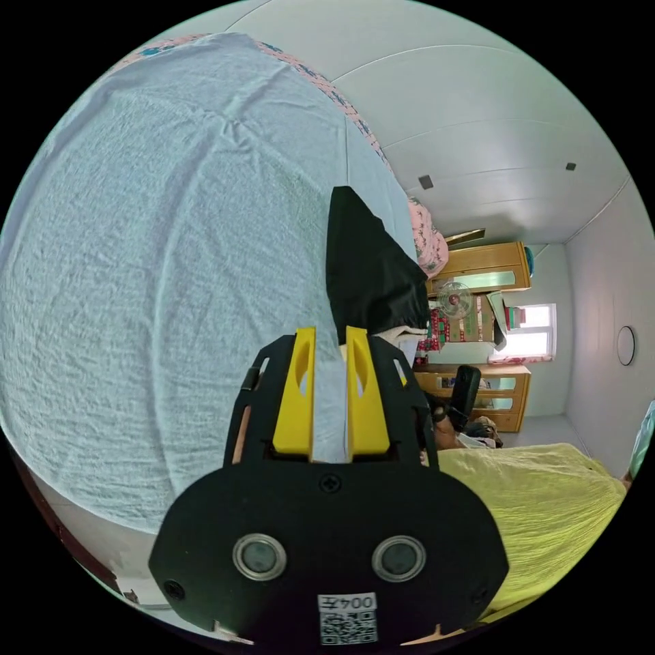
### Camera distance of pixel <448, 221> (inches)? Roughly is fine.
It's roughly 72 inches from the lens.

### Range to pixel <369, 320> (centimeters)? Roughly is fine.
Around 40 centimeters.

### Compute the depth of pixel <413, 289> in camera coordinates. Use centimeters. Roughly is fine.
Looks like 59 centimeters.

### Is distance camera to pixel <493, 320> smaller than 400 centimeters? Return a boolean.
True

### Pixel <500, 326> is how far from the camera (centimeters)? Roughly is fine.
I'd estimate 201 centimeters.

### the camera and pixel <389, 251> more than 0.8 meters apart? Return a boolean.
False

